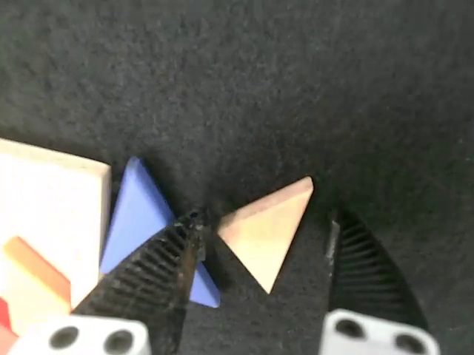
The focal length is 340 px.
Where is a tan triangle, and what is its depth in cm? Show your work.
Location: (259, 231)
Endpoints: (234, 212), (293, 237)
Span in the image = sqrt((293 - 234)^2 + (237 - 212)^2) = 64 px
Actual span: about 2.2 cm
Distance from the camera = focal length * actual span / span in the image = 340 * 2.2 / 64 = 11.7 cm
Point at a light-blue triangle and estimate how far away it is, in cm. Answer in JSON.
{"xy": [142, 214], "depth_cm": 10.9}
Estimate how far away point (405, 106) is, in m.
0.096
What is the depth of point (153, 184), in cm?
11.0
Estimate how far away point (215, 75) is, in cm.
9.4
